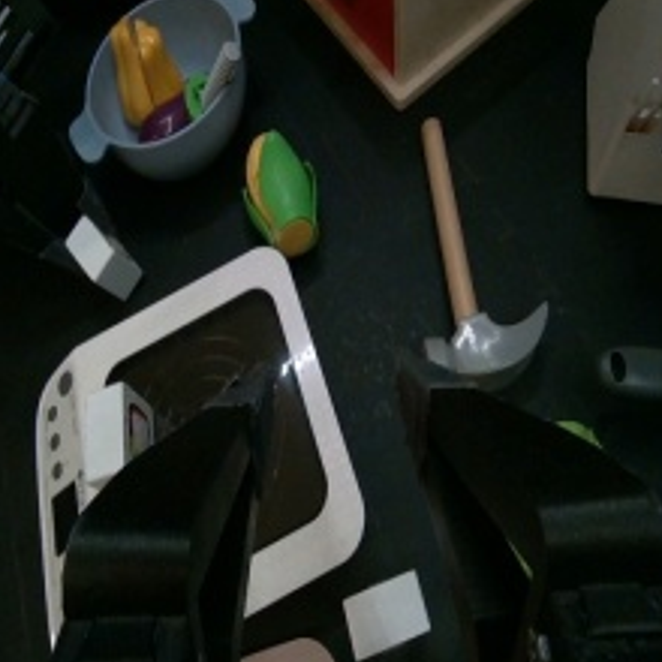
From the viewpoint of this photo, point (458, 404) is 109 mm away.
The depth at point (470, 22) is 378 mm.
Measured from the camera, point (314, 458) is 261 mm away.
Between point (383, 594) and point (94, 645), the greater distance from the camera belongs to point (383, 594).
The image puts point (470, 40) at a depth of 379 mm.
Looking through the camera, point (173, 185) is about 386 mm away.
